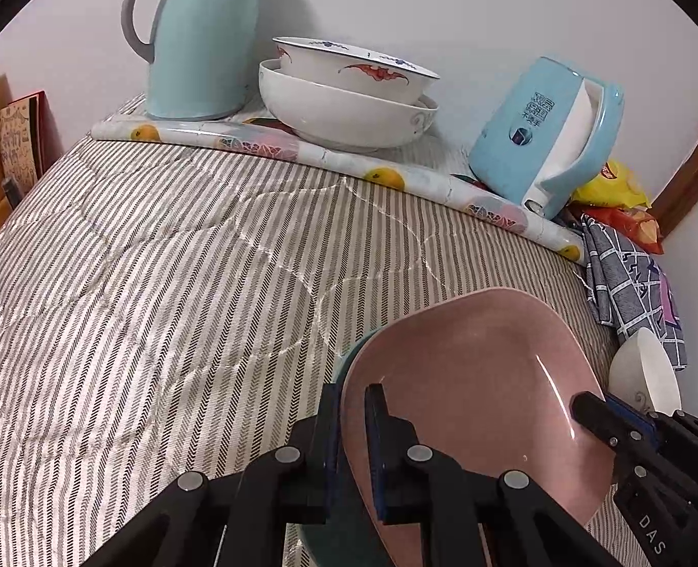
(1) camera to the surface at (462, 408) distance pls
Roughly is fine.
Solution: approx. 14 centimeters
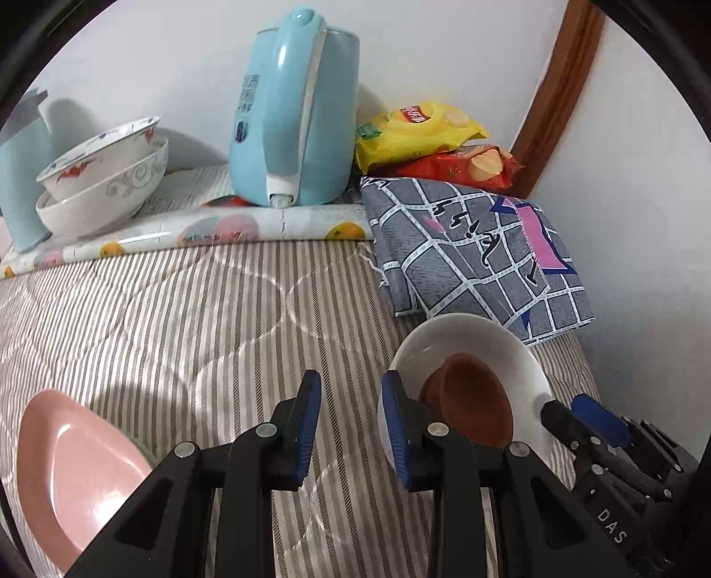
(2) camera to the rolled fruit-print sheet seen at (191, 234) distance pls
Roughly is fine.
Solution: approx. 22 centimeters
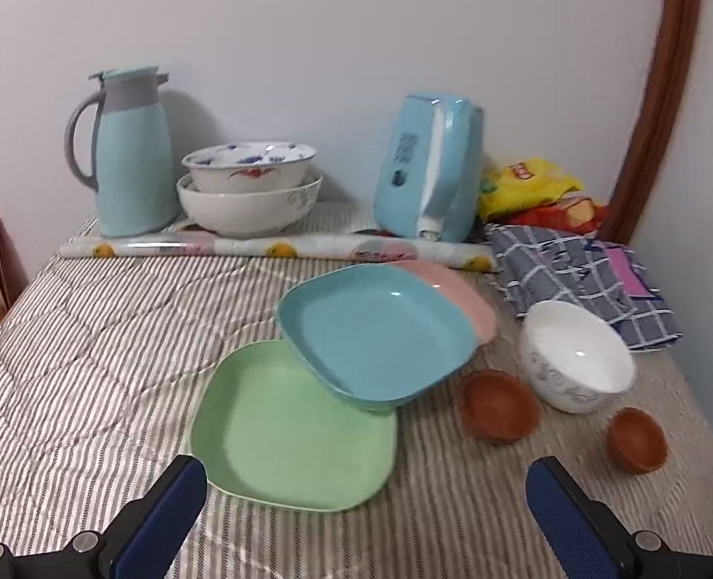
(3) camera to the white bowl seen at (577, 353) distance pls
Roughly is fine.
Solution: approx. 35 centimeters
